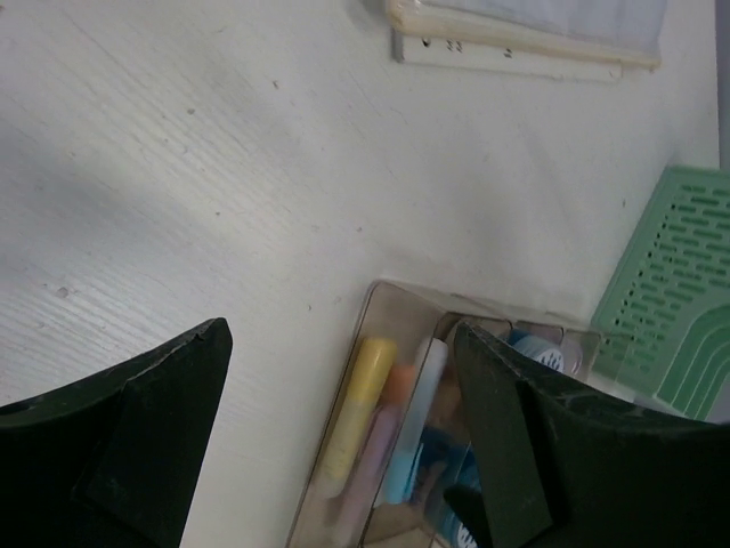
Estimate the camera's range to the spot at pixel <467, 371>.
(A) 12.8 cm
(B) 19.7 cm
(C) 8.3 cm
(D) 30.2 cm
(A)
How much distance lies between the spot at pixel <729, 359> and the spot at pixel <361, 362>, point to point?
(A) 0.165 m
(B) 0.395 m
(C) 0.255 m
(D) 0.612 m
(D)
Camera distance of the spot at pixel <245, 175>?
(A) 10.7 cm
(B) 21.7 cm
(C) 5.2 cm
(B)
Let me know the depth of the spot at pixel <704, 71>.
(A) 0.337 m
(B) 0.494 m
(B)
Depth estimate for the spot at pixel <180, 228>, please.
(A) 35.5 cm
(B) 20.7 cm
(B)
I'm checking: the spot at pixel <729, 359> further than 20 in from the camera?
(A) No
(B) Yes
(B)
